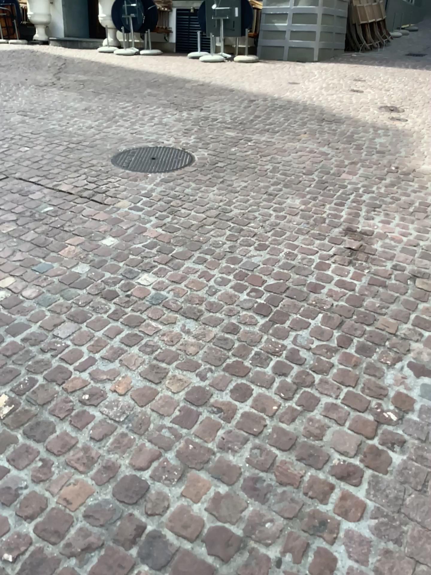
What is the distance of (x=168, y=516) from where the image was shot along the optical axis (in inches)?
56.2

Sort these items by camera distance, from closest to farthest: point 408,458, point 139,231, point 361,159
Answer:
point 408,458 < point 139,231 < point 361,159

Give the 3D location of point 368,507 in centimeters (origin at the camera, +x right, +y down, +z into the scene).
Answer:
(48, 71, 148)

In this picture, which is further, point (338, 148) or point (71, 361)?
point (338, 148)

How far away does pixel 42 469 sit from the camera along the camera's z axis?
1.56 m

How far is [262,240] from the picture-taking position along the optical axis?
2918 mm

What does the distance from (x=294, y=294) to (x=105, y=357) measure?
101cm

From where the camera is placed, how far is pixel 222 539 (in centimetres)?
137

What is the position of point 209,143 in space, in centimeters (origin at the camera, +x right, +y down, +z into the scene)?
(-6, -132, 452)

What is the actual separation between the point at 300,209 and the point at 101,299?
64.0 inches

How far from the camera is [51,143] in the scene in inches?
177

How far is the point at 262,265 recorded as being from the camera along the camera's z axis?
2.67 meters

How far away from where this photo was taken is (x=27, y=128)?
4945 millimetres

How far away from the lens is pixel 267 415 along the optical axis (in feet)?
5.80

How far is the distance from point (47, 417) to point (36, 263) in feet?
3.87

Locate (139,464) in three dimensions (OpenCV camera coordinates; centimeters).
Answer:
(-25, 61, 158)

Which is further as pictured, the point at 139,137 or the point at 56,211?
the point at 139,137

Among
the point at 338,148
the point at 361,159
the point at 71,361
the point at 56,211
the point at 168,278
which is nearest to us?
the point at 71,361

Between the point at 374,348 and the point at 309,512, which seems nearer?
the point at 309,512

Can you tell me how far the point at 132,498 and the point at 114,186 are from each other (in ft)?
8.49

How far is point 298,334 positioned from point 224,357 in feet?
1.25

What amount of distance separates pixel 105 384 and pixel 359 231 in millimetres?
1937

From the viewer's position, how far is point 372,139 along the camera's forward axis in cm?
480
